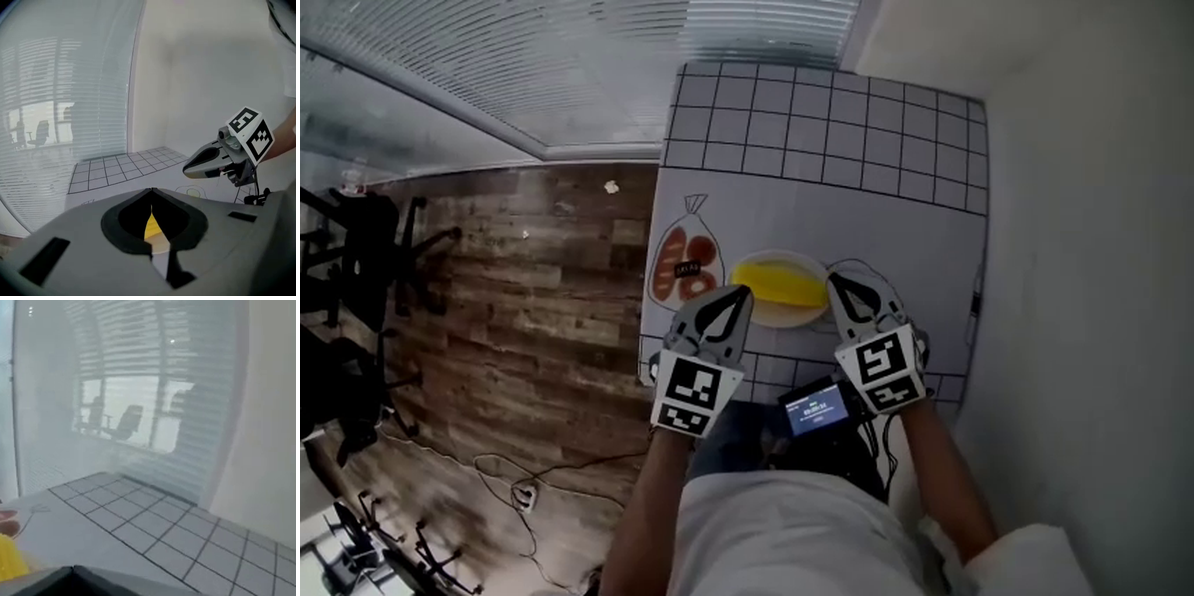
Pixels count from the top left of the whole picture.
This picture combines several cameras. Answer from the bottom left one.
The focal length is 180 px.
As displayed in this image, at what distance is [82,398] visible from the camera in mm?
591

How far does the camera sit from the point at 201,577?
8.64 inches

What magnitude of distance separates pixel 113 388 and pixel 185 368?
0.210 metres

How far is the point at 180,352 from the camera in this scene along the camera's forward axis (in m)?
0.432

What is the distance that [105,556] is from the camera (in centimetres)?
21.7

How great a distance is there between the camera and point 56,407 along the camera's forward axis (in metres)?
0.661

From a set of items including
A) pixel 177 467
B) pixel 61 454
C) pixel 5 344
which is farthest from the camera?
pixel 5 344

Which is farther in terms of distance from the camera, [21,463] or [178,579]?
[21,463]

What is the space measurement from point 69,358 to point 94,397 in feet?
0.659

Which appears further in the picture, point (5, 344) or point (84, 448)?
point (5, 344)

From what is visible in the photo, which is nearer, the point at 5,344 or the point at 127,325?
the point at 127,325

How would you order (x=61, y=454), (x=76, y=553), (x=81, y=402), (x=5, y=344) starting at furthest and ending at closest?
(x=5, y=344), (x=61, y=454), (x=81, y=402), (x=76, y=553)

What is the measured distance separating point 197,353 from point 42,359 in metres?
0.632

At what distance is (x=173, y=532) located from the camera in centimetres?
30.9

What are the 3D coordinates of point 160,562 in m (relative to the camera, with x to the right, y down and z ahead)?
(0.029, 0.160, 0.231)

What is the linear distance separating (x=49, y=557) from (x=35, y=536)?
0.053 m

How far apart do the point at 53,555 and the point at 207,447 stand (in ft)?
1.257

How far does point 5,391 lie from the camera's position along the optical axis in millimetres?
868

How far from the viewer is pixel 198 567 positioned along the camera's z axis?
23.8cm

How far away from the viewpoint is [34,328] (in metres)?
0.664

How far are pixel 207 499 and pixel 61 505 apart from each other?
12.77 inches

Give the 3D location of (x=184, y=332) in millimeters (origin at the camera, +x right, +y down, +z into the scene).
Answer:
(101, -271, 420)

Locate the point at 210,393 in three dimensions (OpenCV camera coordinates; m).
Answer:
(0.140, -0.121, 0.416)
